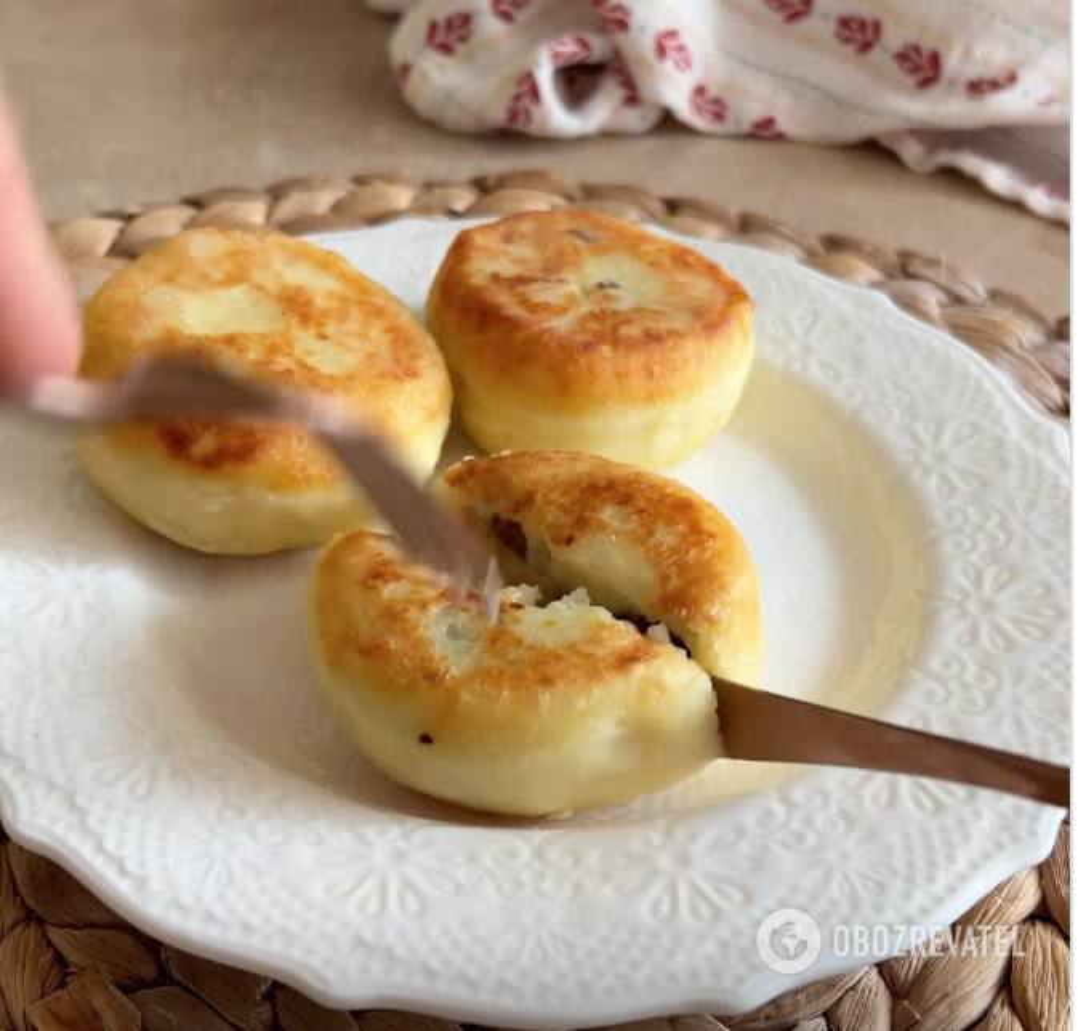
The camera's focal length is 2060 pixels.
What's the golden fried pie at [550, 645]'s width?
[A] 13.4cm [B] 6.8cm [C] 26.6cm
B
